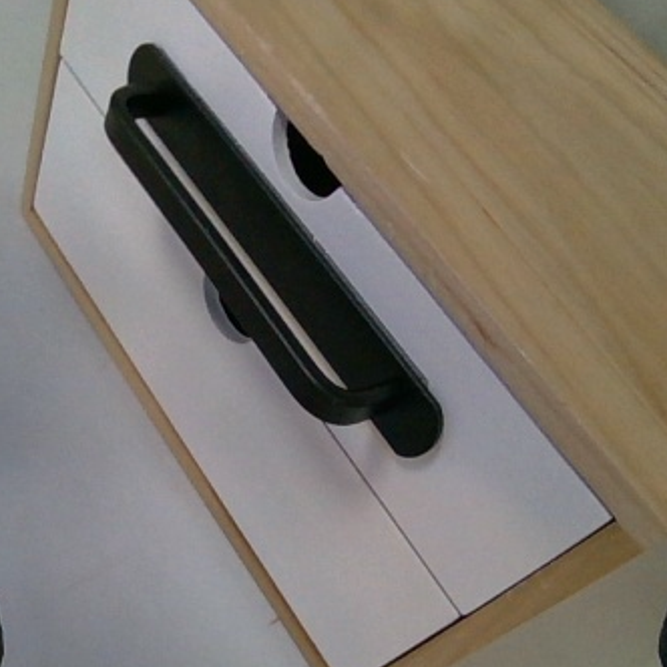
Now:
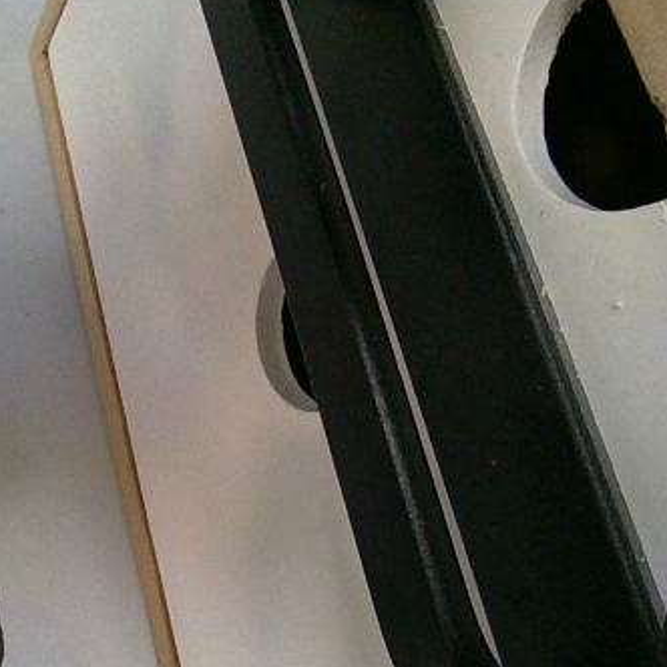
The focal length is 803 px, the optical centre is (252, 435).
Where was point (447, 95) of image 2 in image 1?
[249, 172]
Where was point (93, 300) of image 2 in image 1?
[113, 342]
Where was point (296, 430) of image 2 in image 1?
[244, 352]
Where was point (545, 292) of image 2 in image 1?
[315, 239]
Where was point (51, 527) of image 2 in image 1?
[136, 477]
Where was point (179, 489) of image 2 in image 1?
[201, 423]
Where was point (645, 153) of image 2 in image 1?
[327, 173]
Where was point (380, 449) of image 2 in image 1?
[264, 323]
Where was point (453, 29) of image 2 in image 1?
[242, 143]
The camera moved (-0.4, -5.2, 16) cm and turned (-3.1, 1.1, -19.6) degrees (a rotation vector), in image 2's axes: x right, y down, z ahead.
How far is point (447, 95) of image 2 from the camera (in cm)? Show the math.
In image 1: (249, 172)
Lens distortion: small
Corrected for the turn = (249, 172) rotated by (3.1, -1.1, 19.6) degrees = (331, 136)
Parallax in x = 331 - 447 = -116 px
Pixels from centre = 331 - 252 = 79 px
Depth = (focal length · move right - pixels from centre · move ahead) / parallax = (803 · (-0.4) - 79 · 16) / (-116) = (-321.2 - 1264) / (-116) = -1585.2 / (-116) = 13.7 cm
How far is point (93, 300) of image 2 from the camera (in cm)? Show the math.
In image 1: (113, 342)
Lens distortion: small
Corrected for the turn = (113, 342) rotated by (3.1, -1.1, 19.6) degrees = (143, 254)
Parallax in x = 143 - 93 = 50 px
Pixels from centre = 143 - 252 = -109 px
Depth = (focal length · move right - pixels from centre · move ahead) / parallax = (803 · (-0.4) - (-109) · 16) / 50 = (-321.2 - (-1744)) / 50 = 1422.8 / 50 = 28.5 cm
